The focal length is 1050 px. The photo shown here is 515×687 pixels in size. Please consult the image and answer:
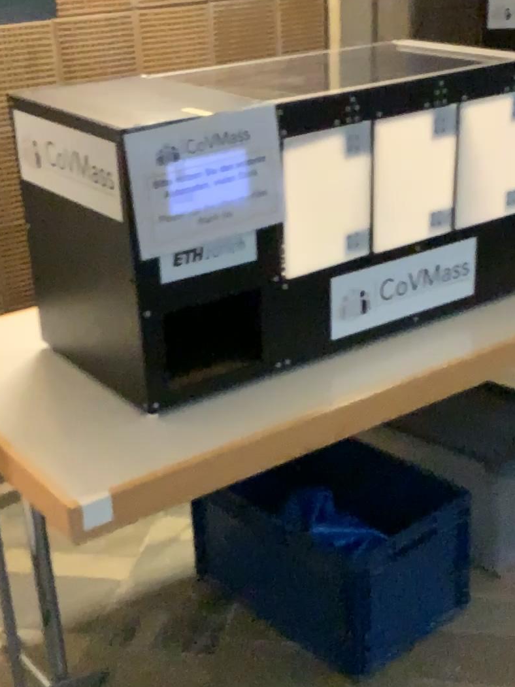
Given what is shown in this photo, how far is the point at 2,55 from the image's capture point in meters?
2.75

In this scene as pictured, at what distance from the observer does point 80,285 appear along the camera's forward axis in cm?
195

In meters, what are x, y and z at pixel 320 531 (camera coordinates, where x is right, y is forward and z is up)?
(0.15, 2.42, -0.43)

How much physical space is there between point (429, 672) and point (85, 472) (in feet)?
3.37

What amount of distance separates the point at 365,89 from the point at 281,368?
0.55m

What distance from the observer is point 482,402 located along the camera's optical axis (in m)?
2.71

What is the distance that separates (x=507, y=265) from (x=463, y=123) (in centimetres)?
38

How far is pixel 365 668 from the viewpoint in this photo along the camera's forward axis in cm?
228

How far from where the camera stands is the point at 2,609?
1956 mm

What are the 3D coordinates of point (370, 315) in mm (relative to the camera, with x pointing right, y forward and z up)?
(227, 2115, 57)

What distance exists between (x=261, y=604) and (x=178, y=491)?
868 millimetres

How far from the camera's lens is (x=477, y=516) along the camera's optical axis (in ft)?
8.22

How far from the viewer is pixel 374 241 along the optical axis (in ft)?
6.78

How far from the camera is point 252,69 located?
220 centimetres

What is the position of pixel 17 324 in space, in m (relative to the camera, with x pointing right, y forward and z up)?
(-0.55, 2.44, 0.04)

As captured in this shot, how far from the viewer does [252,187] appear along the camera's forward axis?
1.84 meters
